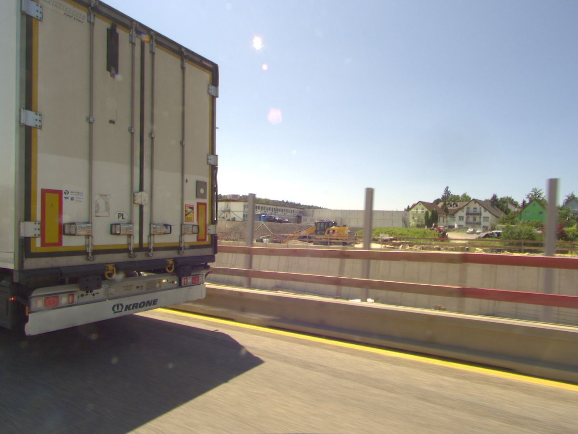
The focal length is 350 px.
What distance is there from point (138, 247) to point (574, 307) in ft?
101

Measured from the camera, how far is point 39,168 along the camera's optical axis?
318 cm

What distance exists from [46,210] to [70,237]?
1.01ft

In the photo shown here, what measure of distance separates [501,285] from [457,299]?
3.45 meters

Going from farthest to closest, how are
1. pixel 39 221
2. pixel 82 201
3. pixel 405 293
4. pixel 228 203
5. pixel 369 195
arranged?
pixel 405 293
pixel 369 195
pixel 228 203
pixel 82 201
pixel 39 221

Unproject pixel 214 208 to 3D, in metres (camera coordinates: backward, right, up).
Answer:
(-5.08, -1.07, 0.11)

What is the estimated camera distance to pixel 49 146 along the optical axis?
324cm

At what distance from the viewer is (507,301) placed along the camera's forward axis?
26963mm

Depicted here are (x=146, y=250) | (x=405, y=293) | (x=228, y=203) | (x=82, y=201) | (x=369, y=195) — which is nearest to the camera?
(x=82, y=201)

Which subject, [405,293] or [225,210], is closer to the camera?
[225,210]

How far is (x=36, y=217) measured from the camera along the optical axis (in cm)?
318

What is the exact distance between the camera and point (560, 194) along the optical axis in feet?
29.1

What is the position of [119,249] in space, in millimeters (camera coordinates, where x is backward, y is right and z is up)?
(-3790, -1796, -329)

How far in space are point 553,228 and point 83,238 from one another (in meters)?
10.3

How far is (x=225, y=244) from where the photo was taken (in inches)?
205

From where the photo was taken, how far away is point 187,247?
181 inches

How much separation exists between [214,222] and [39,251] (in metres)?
2.21

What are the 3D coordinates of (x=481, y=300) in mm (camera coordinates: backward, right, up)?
(-27919, 15411, -6384)

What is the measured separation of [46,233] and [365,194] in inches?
378

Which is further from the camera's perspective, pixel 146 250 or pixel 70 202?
pixel 146 250

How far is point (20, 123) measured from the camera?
3.47m

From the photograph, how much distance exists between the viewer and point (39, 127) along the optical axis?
3167 millimetres

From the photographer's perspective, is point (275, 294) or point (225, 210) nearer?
point (225, 210)
